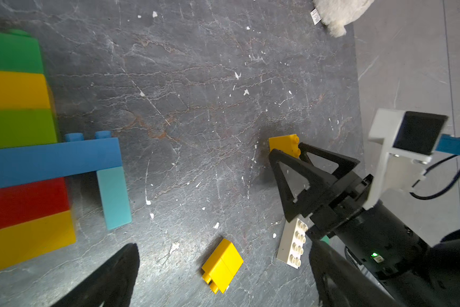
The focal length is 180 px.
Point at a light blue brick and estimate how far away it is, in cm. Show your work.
Location: (113, 197)
Opposite edges: (109, 168), (120, 226)
Span in the image = sqrt((120 - 109)**2 + (226 - 168)**2) = 59 px
Actual span ~ 3.8 cm
Depth = focal length * actual span / span in the image = 180 * 3.8 / 59 = 11.6 cm
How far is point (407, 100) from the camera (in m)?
0.52
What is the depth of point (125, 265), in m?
0.08
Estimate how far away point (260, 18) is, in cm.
27.8
